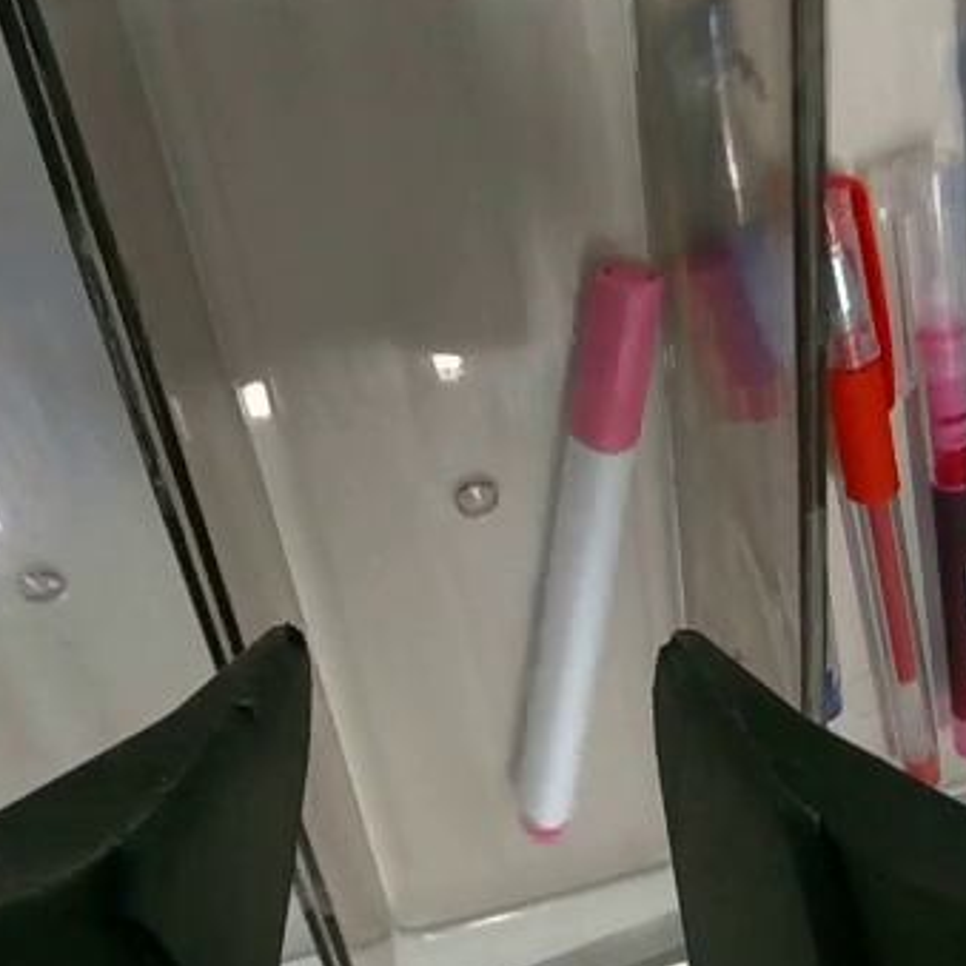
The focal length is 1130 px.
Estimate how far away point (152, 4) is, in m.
0.16
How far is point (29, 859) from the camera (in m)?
0.08
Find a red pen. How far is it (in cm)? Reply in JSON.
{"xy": [859, 289], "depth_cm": 19.9}
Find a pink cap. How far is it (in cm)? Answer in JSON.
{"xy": [616, 340], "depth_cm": 19.3}
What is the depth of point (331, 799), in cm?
23.6
